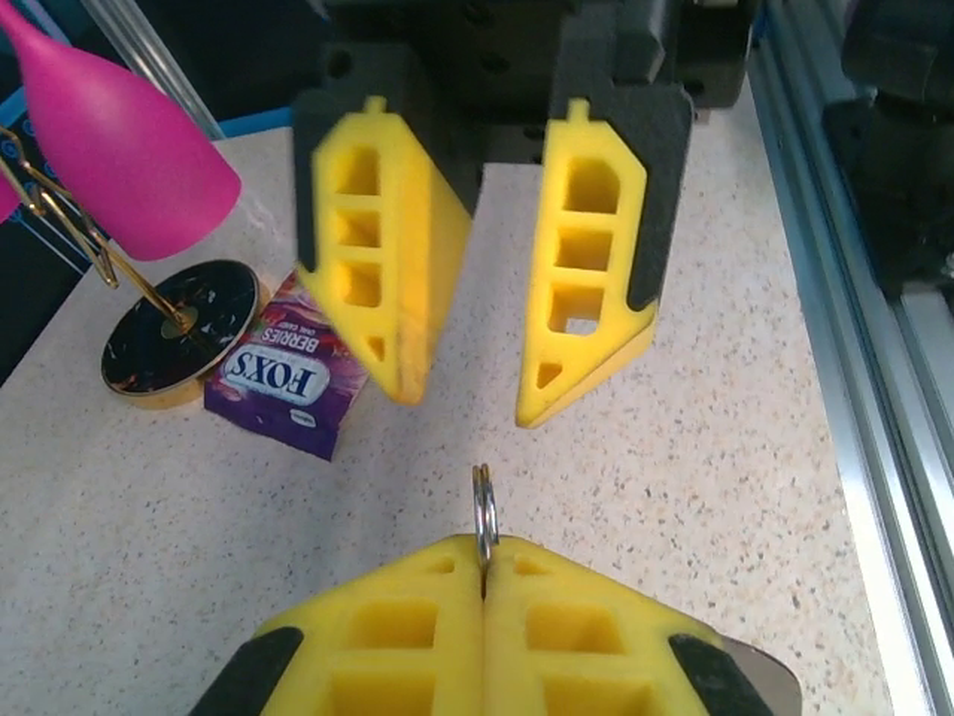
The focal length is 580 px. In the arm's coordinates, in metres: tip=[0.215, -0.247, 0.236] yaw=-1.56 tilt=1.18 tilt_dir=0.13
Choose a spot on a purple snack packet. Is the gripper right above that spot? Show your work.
Purple snack packet: pixel (286, 387)
Going straight down, the gripper lands: below the picture
Error right in the picture ≈ -0.205 m
Error up in the picture ≈ 0.212 m
Picture right, in the arm's axes = (cos(yaw), sin(yaw)) = (cos(-1.56), sin(-1.56)) = (0.011, -1.000)
Picture up, in the arm's axes = (-sin(yaw), cos(yaw)) = (1.000, 0.011)
Move = error right × picture right + error up × picture up = -0.205 × (0.011, -1.000) + 0.212 × (1.000, 0.011) = (0.210, 0.207) m
Target = tip + move = (0.215, -0.247) + (0.210, 0.207) = (0.425, -0.040) m
Length of the move = √(0.210² + 0.207²) = 0.295 m
Lined up (within 0.02 m)? 0.295 ≥ 0.02, so no
